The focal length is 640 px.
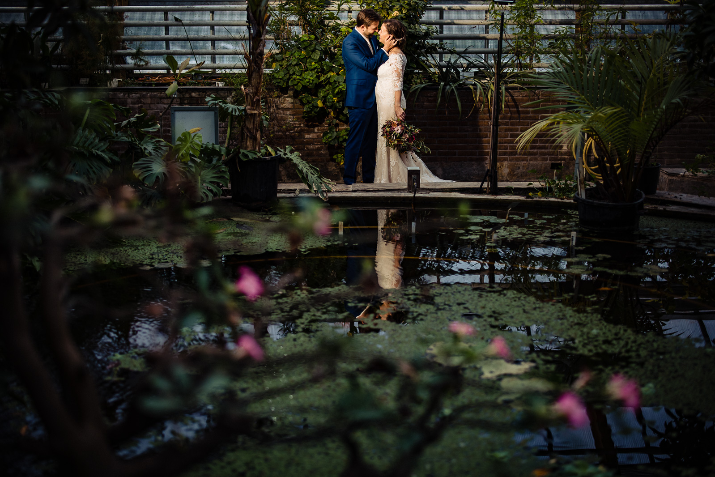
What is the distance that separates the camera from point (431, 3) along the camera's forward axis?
9.61 metres

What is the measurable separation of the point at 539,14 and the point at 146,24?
5.43m

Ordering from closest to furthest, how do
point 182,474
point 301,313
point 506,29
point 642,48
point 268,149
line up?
point 182,474, point 301,313, point 642,48, point 268,149, point 506,29

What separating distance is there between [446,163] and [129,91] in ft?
14.0

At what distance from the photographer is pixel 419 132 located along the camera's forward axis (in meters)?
8.15

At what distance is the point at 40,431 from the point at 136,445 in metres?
0.36

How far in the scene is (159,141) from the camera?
19.6ft

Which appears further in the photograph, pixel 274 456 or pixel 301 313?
pixel 301 313

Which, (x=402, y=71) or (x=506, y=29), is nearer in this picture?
(x=402, y=71)

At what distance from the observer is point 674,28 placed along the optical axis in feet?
29.8

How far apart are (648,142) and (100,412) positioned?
16.4 ft

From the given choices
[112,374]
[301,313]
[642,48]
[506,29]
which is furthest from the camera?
[506,29]

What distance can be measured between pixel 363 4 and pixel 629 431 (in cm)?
732

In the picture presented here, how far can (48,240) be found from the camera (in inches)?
57.1

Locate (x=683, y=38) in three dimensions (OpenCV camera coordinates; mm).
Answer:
(2408, -1477, 4688)

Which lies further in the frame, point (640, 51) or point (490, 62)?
point (490, 62)

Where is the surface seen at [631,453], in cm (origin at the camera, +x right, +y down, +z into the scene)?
(92, 72, 213)

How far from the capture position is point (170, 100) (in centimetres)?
833

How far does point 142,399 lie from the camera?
146 centimetres

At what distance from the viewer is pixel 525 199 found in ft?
21.9

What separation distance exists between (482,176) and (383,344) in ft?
20.0

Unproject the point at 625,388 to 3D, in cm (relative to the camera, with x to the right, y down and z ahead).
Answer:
(106, 59, 251)

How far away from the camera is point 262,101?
8165mm
